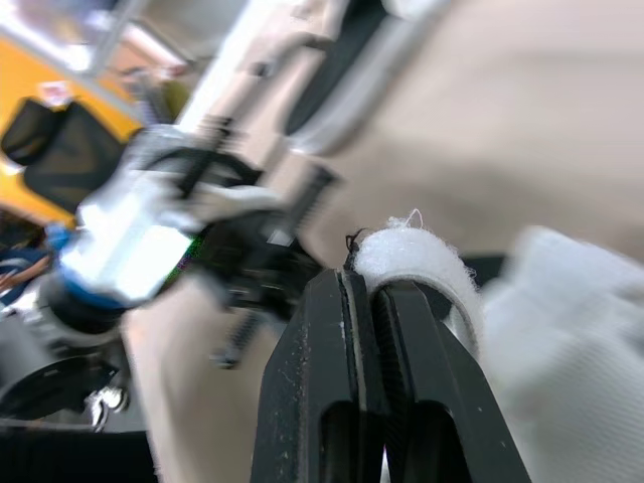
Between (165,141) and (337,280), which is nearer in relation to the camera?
(337,280)

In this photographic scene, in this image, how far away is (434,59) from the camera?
28.2cm

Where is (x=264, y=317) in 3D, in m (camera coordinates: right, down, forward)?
(-0.027, 0.036, 0.188)

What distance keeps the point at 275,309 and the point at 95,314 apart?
0.522 ft

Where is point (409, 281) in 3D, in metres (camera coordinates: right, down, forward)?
(0.019, 0.008, 0.083)

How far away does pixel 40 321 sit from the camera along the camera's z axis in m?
0.259

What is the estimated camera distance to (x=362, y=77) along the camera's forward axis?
10.89 inches

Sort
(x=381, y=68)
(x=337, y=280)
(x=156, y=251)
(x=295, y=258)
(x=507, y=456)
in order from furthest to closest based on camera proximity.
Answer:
1. (x=381, y=68)
2. (x=295, y=258)
3. (x=156, y=251)
4. (x=337, y=280)
5. (x=507, y=456)

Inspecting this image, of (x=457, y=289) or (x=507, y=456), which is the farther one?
(x=457, y=289)

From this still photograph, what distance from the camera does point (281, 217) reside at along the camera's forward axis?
0.625ft

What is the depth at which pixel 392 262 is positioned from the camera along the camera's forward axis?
0.088m

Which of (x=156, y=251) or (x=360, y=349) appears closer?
(x=360, y=349)

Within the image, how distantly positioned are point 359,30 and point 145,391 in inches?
13.81

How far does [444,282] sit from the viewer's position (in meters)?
0.089

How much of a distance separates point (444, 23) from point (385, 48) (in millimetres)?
53

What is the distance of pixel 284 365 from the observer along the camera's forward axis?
65mm

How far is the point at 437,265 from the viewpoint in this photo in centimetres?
9.2

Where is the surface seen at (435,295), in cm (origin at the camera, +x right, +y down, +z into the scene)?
(2.6, 1.2, 8.9)

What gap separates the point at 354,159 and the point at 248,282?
0.151 meters

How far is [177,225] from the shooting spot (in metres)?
0.139

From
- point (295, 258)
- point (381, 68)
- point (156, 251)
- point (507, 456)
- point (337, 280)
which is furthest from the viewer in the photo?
point (381, 68)

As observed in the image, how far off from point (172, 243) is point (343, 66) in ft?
0.695
